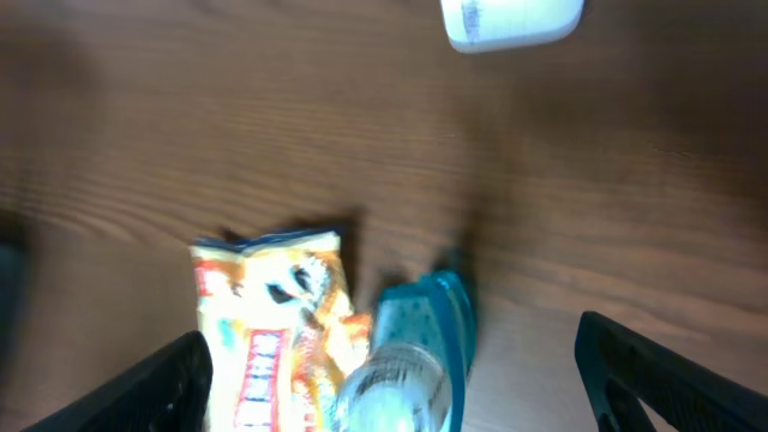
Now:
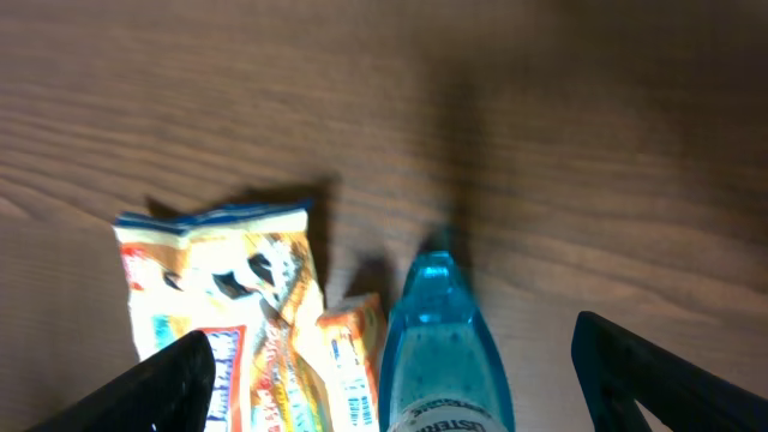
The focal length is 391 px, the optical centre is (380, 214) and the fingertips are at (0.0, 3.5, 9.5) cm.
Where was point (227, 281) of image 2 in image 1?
[276, 289]
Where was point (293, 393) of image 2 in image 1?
[322, 386]
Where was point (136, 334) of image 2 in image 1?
[203, 332]
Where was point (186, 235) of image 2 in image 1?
[245, 254]
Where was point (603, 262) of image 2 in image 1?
[594, 282]
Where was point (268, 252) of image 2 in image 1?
[308, 266]
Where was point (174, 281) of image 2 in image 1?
[235, 289]
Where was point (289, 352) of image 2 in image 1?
[322, 350]
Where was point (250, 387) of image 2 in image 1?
[290, 377]
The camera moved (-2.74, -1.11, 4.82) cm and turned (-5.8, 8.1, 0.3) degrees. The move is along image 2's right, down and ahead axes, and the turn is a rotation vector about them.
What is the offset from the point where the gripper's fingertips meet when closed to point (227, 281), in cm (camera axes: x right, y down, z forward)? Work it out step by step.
Match in image 1: (276, 289)
Lens distortion: small
Without the rotation = (276, 289) rotated by (5.8, -8.1, -0.3) degrees = (216, 252)
Parallax in y = 252 - 281 = -29 px
Pixels from centre = 252 - 214 = 38 px
Depth = (focal length * move down - pixels from centre * move ahead) / parallax = (391 * (-1.11) - 38 * 4.82) / (-29) = (-434.01 - 183.16) / (-29) = -617.17 / (-29) = 21.3 cm
Right of the camera = (x - centre x) * depth / focal length = (227 - 380) * 21.3 / 391 = -8.3 cm
Down from the camera = (y - centre y) * depth / focal length = (281 - 214) * 21.3 / 391 = 3.6 cm
From the fingertips = (right, down, depth) - fingertips = (-8.3, 3.6, 21.3) - (0.0, 3.5, 9.5) = (-8.3, 0.1, 11.8) cm
Between the fingers? no
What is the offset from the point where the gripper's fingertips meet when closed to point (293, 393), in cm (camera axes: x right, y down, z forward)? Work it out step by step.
Match in image 1: (322, 386)
Lens distortion: small
Without the rotation = (322, 386) rotated by (5.8, -8.1, -0.3) degrees = (268, 345)
Parallax in y = 345 - 393 = -48 px
Pixels from centre = 345 - 214 = 131 px
Depth = (focal length * move down - pixels from centre * move ahead) / parallax = (391 * (-1.11) - 131 * 4.82) / (-48) = (-434.01 - 631.42) / (-48) = -1065.43 / (-48) = 22.2 cm
Right of the camera = (x - centre x) * depth / focal length = (293 - 380) * 22.2 / 391 = -4.9 cm
Down from the camera = (y - centre y) * depth / focal length = (393 - 214) * 22.2 / 391 = 10.2 cm
From the fingertips = (right, down, depth) - fingertips = (-4.9, 10.2, 22.2) - (0.0, 3.5, 9.5) = (-4.9, 6.7, 12.7) cm
Between the fingers? no
